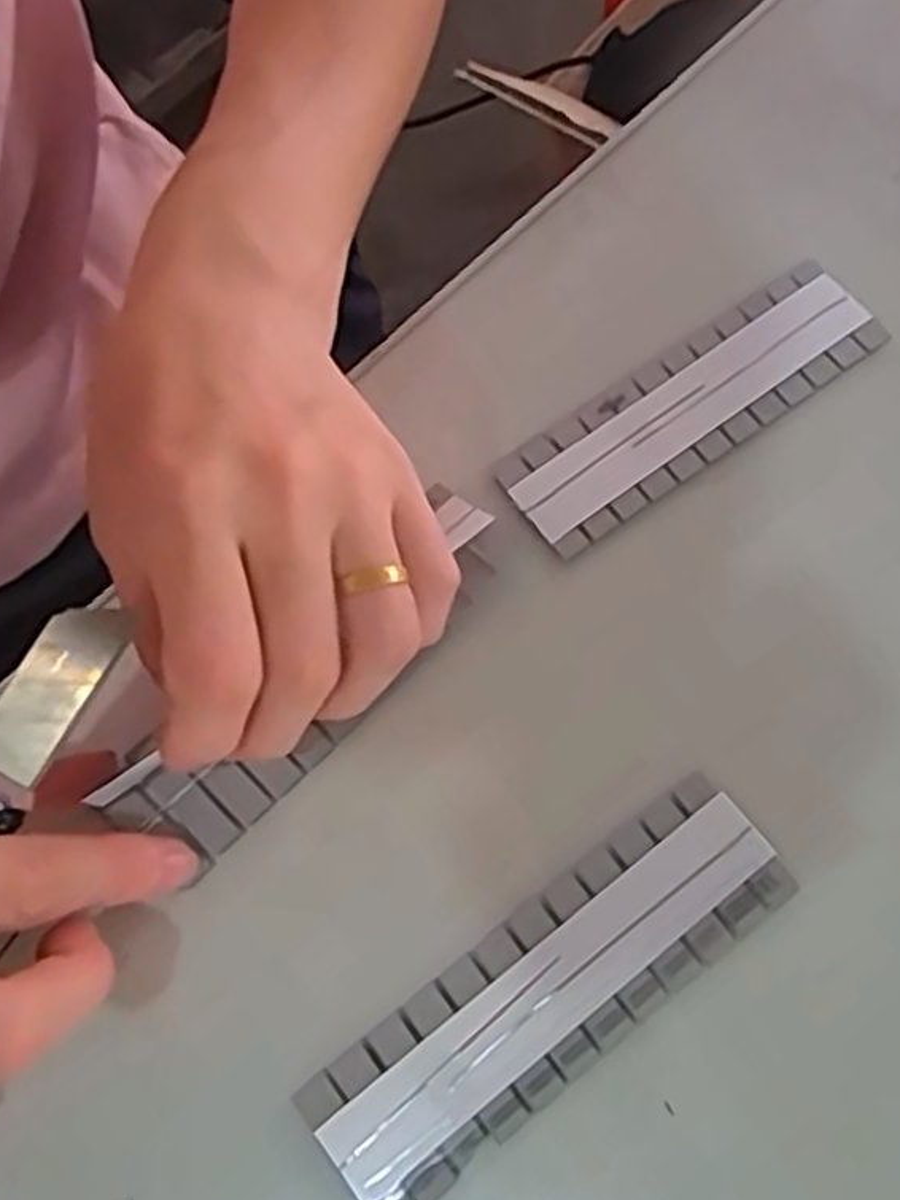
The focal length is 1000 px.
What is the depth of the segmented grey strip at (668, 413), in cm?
29.7
